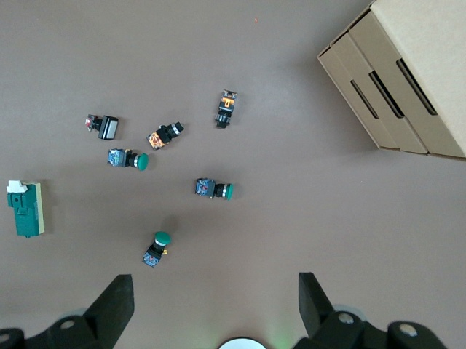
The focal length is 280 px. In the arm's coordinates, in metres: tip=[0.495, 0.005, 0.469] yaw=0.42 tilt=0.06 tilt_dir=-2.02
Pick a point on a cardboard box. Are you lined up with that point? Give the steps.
Cardboard box: at (408, 73)
Going straight down, the gripper lands at: (237, 170)
Gap right in the picture ≈ 0.227 m
Gap up in the picture ≈ 0.157 m
Picture right, in the arm's axes = (cos(yaw), sin(yaw)) = (cos(0.42), sin(0.42)) = (0.913, 0.408)
Picture up, in the arm's axes = (-sin(yaw), cos(yaw)) = (-0.408, 0.913)
Move = gap right × picture right + gap up × picture up = 0.227 × (0.913, 0.408) + 0.157 × (-0.408, 0.913) = (0.143, 0.236) m
Goal = tip + move = (0.495, 0.005) + (0.143, 0.236) = (0.638, 0.241) m
Length of the move = √(0.143² + 0.236²) = 0.276 m
Lined up (within 0.02 m)? 0.276 ≥ 0.02, so no
